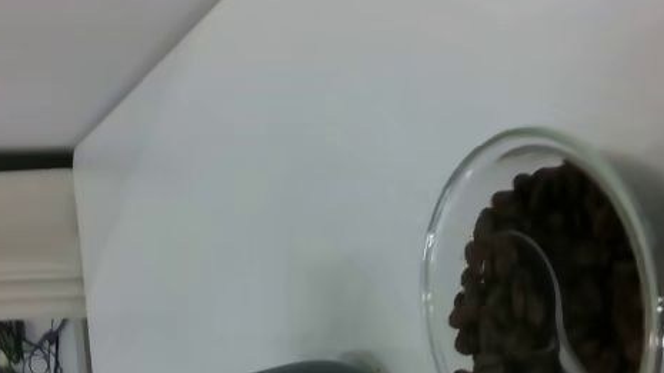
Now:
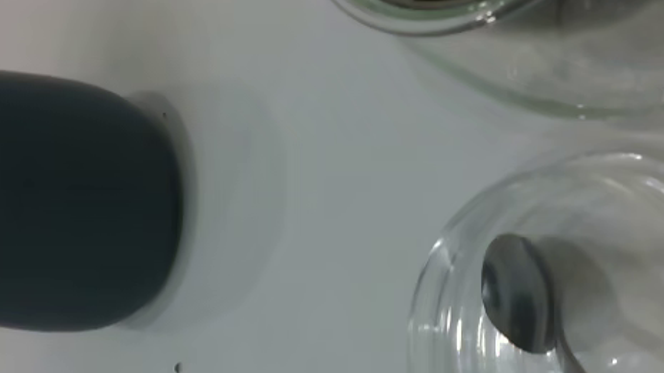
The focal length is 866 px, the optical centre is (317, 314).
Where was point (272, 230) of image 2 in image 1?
out of view
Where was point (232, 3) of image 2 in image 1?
[411, 292]
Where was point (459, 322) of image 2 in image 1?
out of view
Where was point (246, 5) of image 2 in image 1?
[421, 295]
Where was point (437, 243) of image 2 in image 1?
out of view
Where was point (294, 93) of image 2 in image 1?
hidden
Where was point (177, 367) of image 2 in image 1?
out of view
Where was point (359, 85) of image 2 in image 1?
hidden
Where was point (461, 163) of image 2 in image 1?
out of view
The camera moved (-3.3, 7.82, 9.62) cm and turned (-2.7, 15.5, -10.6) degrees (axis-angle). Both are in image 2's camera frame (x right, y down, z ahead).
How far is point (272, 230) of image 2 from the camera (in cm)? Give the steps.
In image 1: out of view, so can't triangulate
Estimated depth ≈ 28.8 cm
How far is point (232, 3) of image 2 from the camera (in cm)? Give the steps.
In image 1: (411, 292)
Lens distortion: small
Corrected for the turn = (411, 292) rotated by (2.7, -15.5, 10.6) degrees = (183, 247)
Shift in y = 247 - 3 = 244 px
Pixels from centre = 247 - 314 = -67 px
Depth = (focal length · move down - pixels from centre · move ahead) / shift = (866 · 7.82 - (-67) · 9.62) / 244 = (6772.12 - (-644.54)) / 244 = 7416.66 / 244 = 30.4 cm
